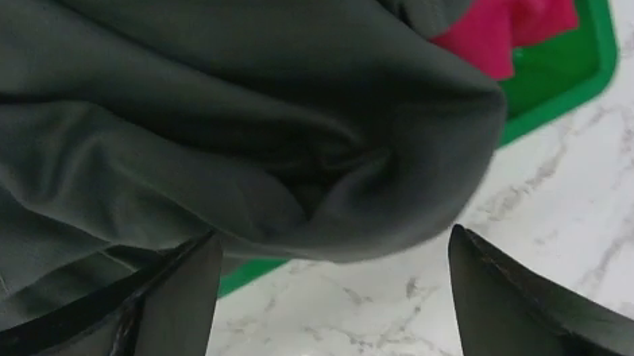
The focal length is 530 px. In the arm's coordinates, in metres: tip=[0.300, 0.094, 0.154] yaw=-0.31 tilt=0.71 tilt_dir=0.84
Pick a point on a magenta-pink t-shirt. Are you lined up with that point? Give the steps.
Magenta-pink t-shirt: at (518, 4)
Spot straight below the gripper: (246, 153)
Offset right in the picture: about 0.101 m
Offset up in the picture: about 0.070 m
Picture right, in the arm's axes = (cos(yaw), sin(yaw)) = (cos(-0.31), sin(-0.31)) = (0.952, -0.305)
Picture up, in the arm's axes = (-sin(yaw), cos(yaw)) = (0.305, 0.952)
Move = offset right * picture right + offset up * picture up = 0.101 * (0.952, -0.305) + 0.070 * (0.305, 0.952) = (0.118, 0.036) m
Goal = tip + move = (0.300, 0.094) + (0.118, 0.036) = (0.418, 0.130) m
Distance to move = sqrt(0.118^2 + 0.036^2) = 0.123 m
Lined up (within 0.02 m)? 0.123 >= 0.02, so no
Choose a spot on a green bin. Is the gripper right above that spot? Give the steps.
Green bin: at (572, 57)
Spot straight below the gripper: (246, 153)
Offset right in the picture: about 0.160 m
Offset up in the picture: about 0.048 m
Picture right, in the arm's axes = (cos(yaw), sin(yaw)) = (cos(-0.31), sin(-0.31)) = (0.952, -0.305)
Picture up, in the arm's axes = (-sin(yaw), cos(yaw)) = (0.305, 0.952)
Move = offset right * picture right + offset up * picture up = 0.160 * (0.952, -0.305) + 0.048 * (0.305, 0.952) = (0.167, -0.003) m
Goal = tip + move = (0.300, 0.094) + (0.167, -0.003) = (0.467, 0.091) m
Distance to move = sqrt(0.167^2 + (-0.003)^2) = 0.167 m
Lined up (within 0.02 m)? 0.167 >= 0.02, so no
